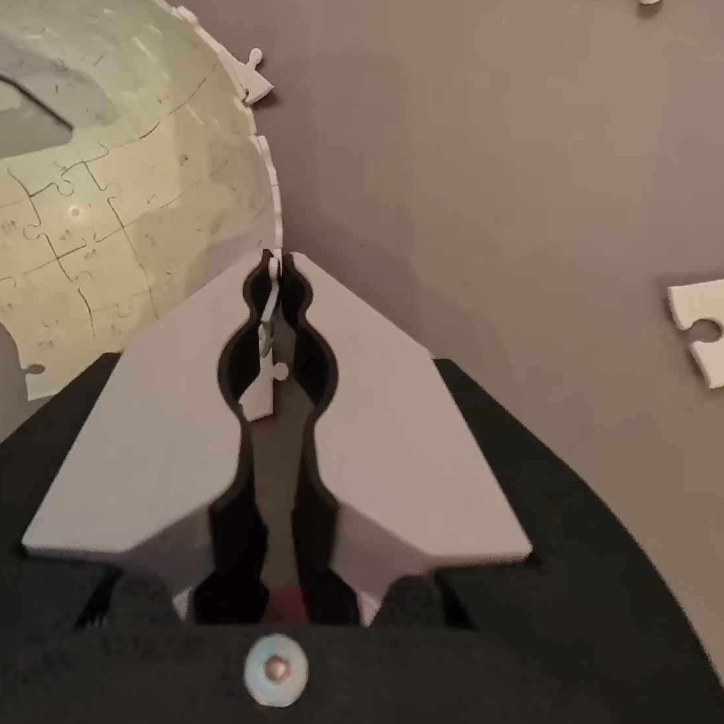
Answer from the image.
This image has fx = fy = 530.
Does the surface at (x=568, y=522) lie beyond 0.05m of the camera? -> yep
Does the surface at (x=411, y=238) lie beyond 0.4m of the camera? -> nope
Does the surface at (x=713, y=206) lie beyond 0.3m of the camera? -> nope
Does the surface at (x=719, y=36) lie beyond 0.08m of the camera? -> yep
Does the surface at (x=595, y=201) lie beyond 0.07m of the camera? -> yep
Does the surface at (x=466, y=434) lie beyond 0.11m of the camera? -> nope
